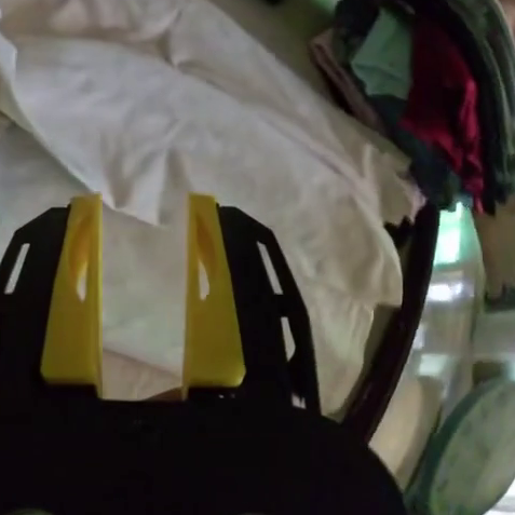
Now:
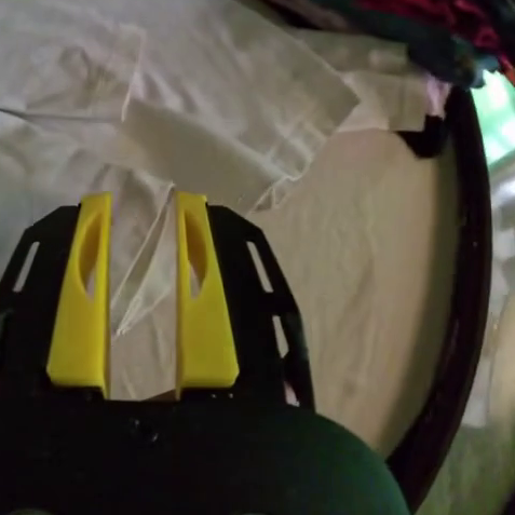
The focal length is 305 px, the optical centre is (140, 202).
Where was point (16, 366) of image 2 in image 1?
on the gripper
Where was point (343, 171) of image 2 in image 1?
[335, 240]
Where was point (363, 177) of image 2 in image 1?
[345, 249]
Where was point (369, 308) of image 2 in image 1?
[321, 350]
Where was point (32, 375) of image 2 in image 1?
on the gripper
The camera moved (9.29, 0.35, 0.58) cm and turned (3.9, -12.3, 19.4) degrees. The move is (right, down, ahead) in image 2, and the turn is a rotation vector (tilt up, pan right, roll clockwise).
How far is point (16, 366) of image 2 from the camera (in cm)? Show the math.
In image 1: it moves with the camera, so can't triangulate
Depth by eye ≈ 6.1 cm
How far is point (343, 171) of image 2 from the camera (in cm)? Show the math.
In image 1: (335, 240)
Lens distortion: too large to triangulate
Depth by eye ≈ 23.1 cm
